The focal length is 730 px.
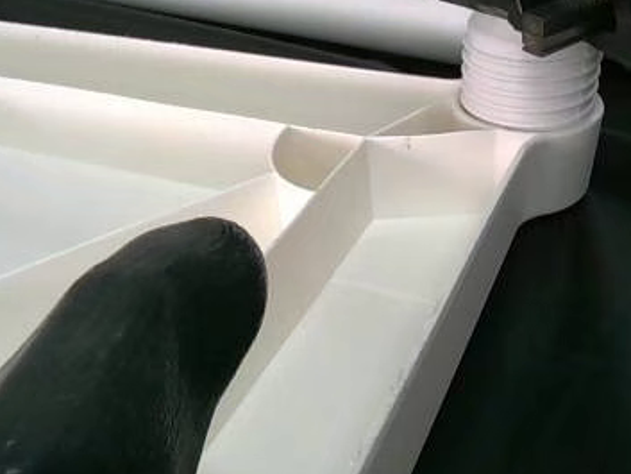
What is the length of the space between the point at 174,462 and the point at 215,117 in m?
0.223

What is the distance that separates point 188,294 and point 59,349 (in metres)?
0.016

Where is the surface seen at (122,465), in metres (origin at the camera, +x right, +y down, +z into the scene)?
(-0.016, 0.019, 0.064)

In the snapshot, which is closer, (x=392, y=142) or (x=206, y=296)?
(x=206, y=296)

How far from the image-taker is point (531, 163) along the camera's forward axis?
26.1cm

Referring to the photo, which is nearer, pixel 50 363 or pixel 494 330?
pixel 50 363

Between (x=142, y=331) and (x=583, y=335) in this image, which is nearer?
(x=142, y=331)

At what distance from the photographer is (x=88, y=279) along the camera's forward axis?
0.083 meters

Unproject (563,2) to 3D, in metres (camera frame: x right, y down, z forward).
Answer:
(0.074, -0.070, 0.205)

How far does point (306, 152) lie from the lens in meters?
0.274

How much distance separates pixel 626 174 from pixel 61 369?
11.14 inches

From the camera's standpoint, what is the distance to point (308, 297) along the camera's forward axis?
230mm

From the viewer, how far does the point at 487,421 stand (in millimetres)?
209

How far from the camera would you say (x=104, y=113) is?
306mm

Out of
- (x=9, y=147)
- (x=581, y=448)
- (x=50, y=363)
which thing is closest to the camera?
(x=50, y=363)

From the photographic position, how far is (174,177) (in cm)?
30.0

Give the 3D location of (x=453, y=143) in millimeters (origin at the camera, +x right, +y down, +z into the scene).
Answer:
(50, -34, 258)

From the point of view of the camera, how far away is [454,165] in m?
0.261

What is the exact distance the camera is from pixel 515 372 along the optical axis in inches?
8.72

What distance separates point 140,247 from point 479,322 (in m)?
0.171

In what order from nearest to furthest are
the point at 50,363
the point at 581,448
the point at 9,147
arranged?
the point at 50,363 → the point at 581,448 → the point at 9,147

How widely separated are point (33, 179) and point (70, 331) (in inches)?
10.40
